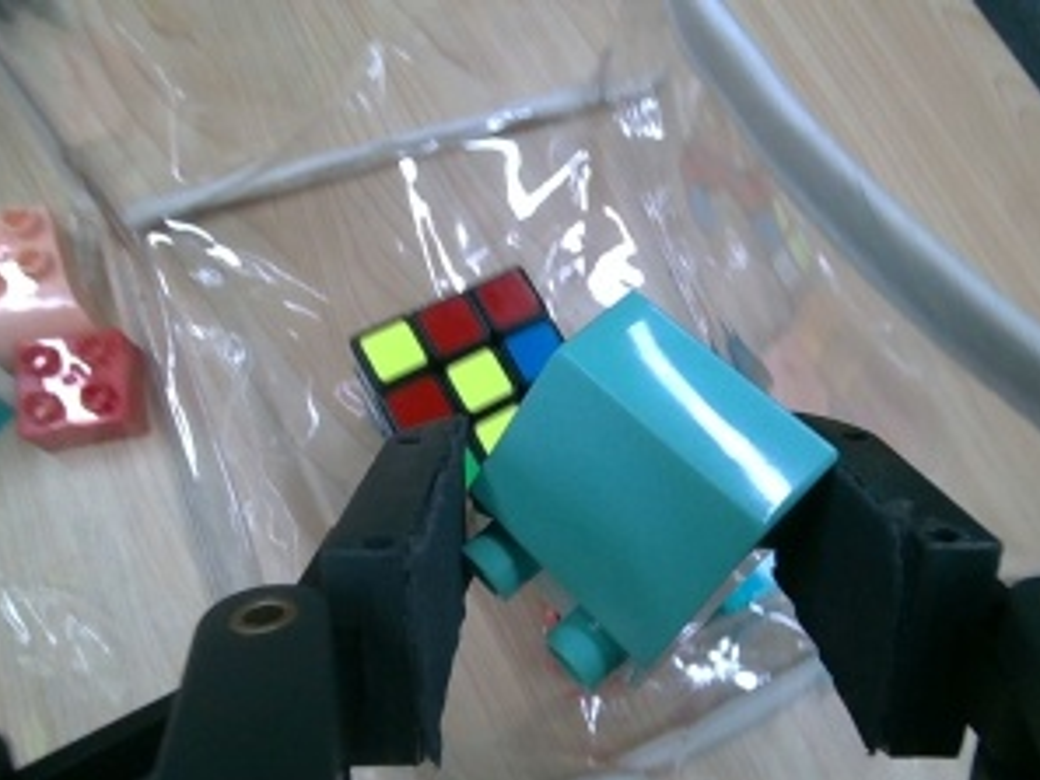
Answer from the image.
The glossy teal block at 649,466 has a depth from the camera of 3in.
For the glossy teal block at 649,466, the width is 1in.
